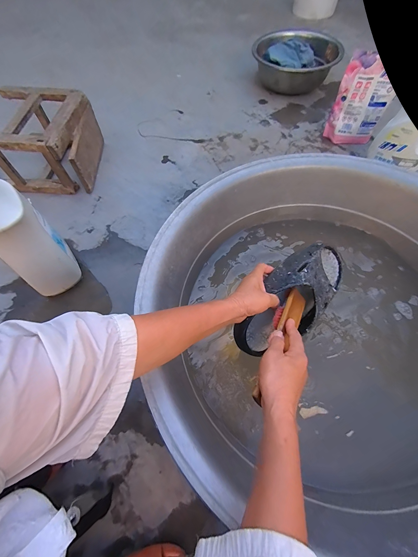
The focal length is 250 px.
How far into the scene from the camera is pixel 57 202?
850 millimetres

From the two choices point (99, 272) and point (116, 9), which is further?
point (116, 9)

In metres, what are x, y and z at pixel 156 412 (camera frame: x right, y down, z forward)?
(-0.076, 0.193, 0.356)

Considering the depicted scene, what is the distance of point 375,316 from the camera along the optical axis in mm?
541

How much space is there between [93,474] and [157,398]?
1.015ft

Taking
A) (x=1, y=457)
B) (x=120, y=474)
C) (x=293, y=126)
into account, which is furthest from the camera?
(x=293, y=126)

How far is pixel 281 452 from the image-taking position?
0.251 metres

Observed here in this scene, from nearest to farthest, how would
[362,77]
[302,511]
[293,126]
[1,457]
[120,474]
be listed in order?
1. [1,457]
2. [302,511]
3. [120,474]
4. [362,77]
5. [293,126]

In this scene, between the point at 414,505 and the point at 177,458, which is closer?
the point at 177,458

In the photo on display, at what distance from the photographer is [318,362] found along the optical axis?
0.510m

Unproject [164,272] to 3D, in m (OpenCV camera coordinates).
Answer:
(-0.088, -0.013, 0.489)

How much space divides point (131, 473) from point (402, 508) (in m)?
0.476

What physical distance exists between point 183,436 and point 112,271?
518 mm

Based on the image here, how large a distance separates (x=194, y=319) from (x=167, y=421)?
6.02 inches

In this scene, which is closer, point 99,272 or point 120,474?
point 120,474

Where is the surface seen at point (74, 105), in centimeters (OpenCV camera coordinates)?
(-42.7, -54.9, 78.2)

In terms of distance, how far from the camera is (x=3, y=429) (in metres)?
0.169

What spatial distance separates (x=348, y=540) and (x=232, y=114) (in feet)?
4.178

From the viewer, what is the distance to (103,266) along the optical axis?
2.414 ft

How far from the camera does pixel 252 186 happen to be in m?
0.614

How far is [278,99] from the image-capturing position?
1105mm

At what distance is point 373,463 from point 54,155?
3.490ft

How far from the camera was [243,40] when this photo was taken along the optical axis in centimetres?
124.2
